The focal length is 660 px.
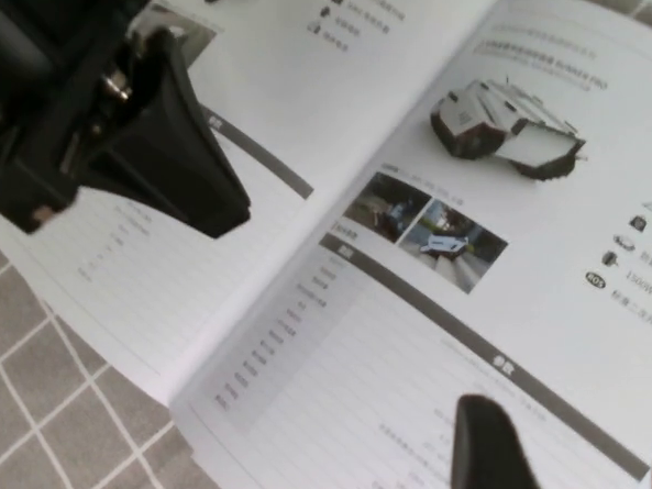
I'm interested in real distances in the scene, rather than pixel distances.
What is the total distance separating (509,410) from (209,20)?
0.280 metres

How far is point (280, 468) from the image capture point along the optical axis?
0.288 meters

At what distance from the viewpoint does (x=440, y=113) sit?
340 mm

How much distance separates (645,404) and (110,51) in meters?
0.235

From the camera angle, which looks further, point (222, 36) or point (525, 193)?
point (222, 36)

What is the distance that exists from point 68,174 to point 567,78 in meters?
0.231

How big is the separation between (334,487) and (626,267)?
0.501ft

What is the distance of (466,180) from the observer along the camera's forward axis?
0.311 metres

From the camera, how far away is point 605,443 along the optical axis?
0.869 feet

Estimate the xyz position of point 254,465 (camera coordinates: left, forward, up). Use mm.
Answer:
(32, 293, -98)

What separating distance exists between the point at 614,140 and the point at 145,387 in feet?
0.811

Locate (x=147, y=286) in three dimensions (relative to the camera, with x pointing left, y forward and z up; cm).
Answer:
(9.1, 34.0, -2.1)

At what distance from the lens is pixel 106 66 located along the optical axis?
20.1cm

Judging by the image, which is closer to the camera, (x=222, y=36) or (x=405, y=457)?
(x=405, y=457)

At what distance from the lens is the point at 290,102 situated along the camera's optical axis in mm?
362

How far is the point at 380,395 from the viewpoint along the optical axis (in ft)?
0.939

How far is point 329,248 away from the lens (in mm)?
327

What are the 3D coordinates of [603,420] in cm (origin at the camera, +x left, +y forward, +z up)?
(-11.0, 26.7, -7.0)

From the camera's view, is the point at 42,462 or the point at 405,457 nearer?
the point at 405,457

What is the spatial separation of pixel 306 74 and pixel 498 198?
132 mm

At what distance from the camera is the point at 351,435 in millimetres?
284
